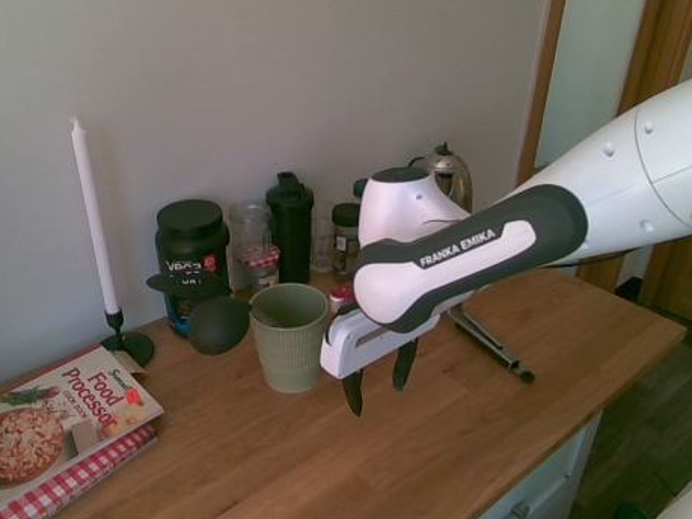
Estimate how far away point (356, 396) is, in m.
0.811
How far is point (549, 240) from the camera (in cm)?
47.6
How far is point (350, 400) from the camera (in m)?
0.833
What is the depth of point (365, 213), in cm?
70.7
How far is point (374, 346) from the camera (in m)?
0.778
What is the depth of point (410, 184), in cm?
67.1
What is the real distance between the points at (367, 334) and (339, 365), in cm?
5.4
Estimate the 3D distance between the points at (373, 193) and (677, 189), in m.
0.325
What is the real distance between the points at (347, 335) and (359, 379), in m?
0.097
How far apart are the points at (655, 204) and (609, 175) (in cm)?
3.8
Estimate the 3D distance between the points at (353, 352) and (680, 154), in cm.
43.5
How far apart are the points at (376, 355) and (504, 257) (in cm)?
31.9
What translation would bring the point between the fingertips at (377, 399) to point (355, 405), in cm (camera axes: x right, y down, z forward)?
-3.7, -0.1, -4.1
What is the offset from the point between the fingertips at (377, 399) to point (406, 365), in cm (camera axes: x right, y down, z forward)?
4.0, -5.0, -0.9
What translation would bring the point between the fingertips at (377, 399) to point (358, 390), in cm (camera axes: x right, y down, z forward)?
-3.5, -2.7, -6.1
